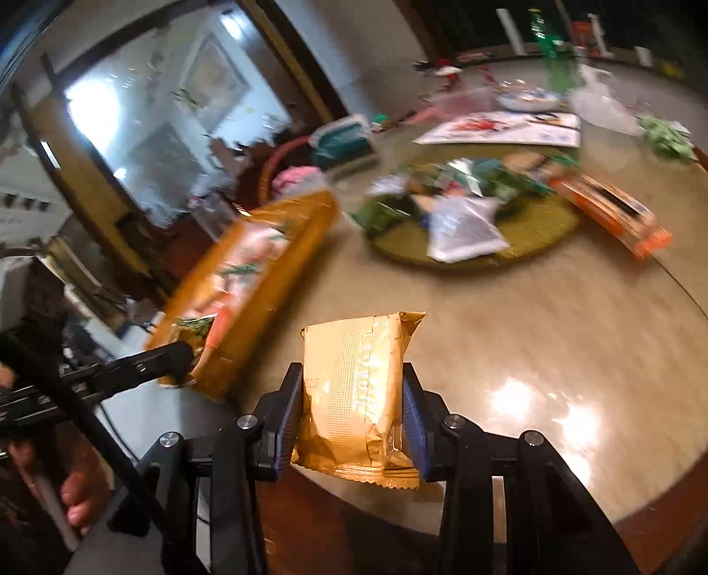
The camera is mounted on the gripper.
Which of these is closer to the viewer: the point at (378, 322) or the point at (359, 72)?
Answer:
the point at (378, 322)
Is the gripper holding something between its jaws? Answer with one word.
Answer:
Yes
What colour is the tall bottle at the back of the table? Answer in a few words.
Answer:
Green
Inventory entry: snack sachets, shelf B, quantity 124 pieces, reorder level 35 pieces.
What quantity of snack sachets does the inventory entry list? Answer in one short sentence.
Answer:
The entry lists 124 pieces.
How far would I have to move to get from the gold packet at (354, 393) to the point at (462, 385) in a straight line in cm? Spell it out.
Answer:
twelve centimetres
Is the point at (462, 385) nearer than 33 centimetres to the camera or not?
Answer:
yes
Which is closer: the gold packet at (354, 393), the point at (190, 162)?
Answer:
the gold packet at (354, 393)
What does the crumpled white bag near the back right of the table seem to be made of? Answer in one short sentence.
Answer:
It seems to be made of thin plastic.
